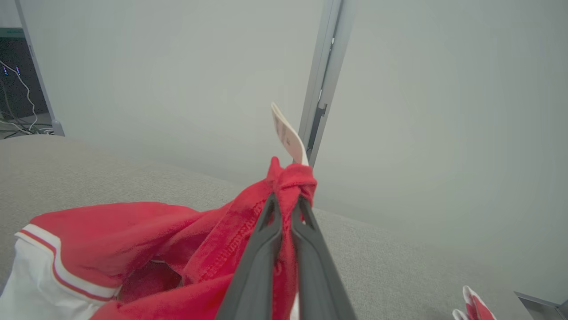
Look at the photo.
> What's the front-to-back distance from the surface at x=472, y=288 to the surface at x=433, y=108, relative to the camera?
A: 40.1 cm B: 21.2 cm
B
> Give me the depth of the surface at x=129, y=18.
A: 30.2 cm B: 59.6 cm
B
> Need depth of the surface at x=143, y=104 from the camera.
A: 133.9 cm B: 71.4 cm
B
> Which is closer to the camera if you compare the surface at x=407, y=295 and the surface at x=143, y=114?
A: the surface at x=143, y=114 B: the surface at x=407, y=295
B
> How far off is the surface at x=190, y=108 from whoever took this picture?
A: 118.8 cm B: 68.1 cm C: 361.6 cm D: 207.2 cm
B
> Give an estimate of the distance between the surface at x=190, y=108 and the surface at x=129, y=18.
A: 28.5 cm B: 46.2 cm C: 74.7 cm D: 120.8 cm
A
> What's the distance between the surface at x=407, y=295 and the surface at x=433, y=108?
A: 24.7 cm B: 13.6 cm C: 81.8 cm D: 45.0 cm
D
